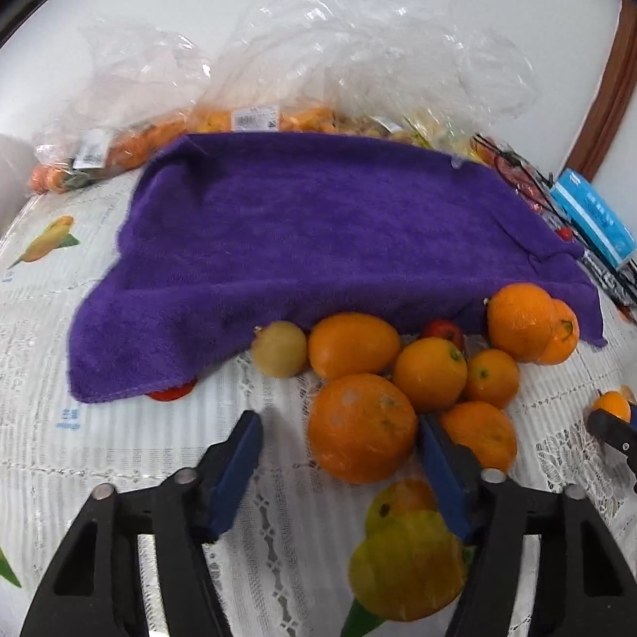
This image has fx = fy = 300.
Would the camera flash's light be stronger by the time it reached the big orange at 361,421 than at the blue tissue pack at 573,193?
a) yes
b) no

a) yes

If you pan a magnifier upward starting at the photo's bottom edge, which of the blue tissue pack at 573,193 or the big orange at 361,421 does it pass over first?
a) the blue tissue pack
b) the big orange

b) the big orange

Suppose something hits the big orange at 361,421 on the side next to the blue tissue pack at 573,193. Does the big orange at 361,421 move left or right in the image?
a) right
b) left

b) left

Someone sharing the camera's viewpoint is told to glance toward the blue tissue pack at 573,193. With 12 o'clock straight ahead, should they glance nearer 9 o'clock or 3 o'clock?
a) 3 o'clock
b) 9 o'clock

a) 3 o'clock

